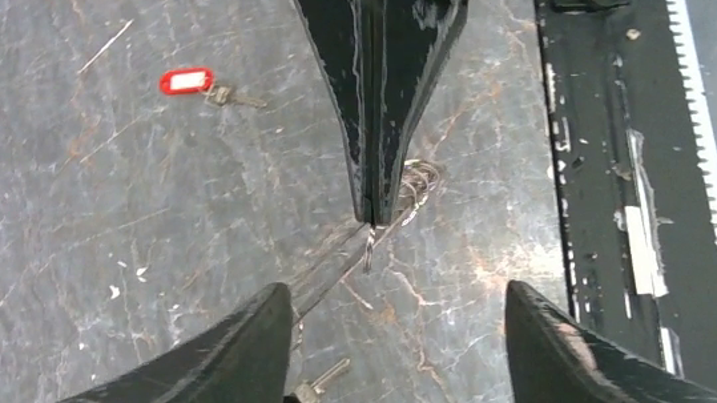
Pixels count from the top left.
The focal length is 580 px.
Looking through the camera, which side of the red-headed key at pixel 188,80 does the black-headed key at pixel 315,383 sit on, left or right?
Right
Viewed from the camera, which direction does the red-headed key at pixel 188,80 move if it trades places with the black-headed key at pixel 315,383: left or right?
Right
